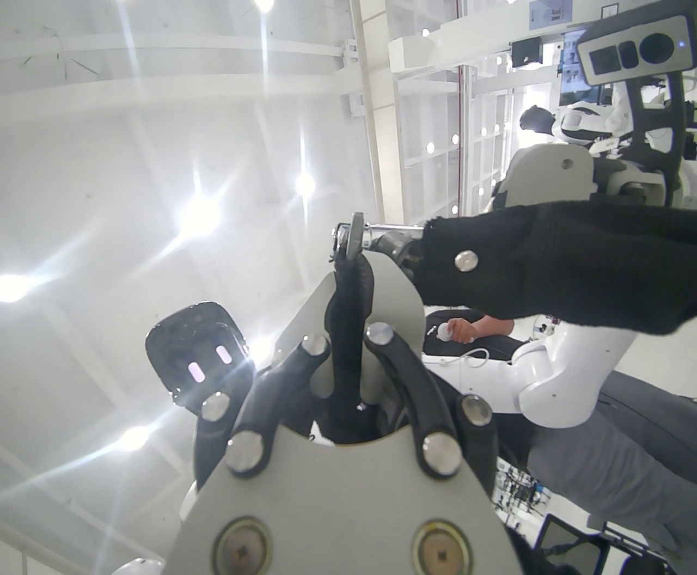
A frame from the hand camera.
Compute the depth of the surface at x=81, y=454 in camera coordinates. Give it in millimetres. 3332 mm.
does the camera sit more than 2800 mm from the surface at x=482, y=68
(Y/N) Y.
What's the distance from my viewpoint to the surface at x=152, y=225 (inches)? 139.5 in.
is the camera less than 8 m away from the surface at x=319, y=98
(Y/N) Y.
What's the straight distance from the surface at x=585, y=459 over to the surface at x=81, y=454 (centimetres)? 562.5 cm.
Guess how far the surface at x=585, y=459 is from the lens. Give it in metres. 0.638 m.
